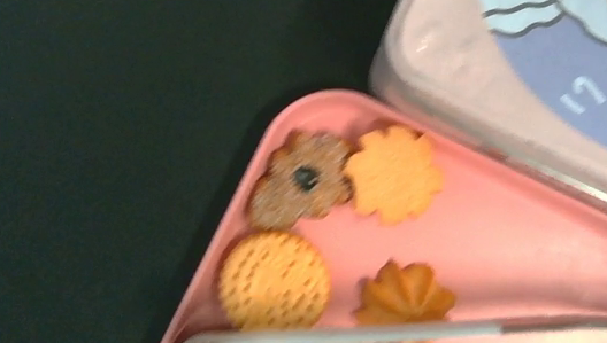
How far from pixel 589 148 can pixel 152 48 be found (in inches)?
7.58

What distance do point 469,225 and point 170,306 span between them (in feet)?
0.467

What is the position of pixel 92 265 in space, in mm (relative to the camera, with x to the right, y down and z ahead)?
(-96, 43, 237)

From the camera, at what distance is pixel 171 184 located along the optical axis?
23.7 cm

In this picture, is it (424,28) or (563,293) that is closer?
(424,28)

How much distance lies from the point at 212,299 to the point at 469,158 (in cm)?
13.2

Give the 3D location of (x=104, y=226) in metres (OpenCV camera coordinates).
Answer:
(-0.091, 0.025, 0.238)

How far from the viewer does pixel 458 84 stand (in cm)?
16.9

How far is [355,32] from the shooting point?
0.237 m

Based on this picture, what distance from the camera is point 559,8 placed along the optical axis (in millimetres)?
175

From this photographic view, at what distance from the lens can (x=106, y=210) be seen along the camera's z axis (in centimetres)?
23.8

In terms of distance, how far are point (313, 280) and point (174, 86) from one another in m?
0.111

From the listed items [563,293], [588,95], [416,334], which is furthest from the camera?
[563,293]

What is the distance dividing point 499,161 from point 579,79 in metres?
0.044

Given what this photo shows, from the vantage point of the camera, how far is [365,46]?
237mm

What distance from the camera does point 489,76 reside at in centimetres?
17.0

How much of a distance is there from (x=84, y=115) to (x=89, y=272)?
7.3 centimetres

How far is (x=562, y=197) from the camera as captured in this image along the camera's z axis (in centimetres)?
22.3

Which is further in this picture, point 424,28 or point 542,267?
point 542,267

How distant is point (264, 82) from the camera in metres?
0.238

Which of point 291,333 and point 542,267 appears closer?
point 291,333

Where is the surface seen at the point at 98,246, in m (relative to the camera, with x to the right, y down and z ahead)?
(-0.093, 0.034, 0.237)

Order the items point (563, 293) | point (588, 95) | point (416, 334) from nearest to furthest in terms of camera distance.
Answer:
point (588, 95) → point (416, 334) → point (563, 293)
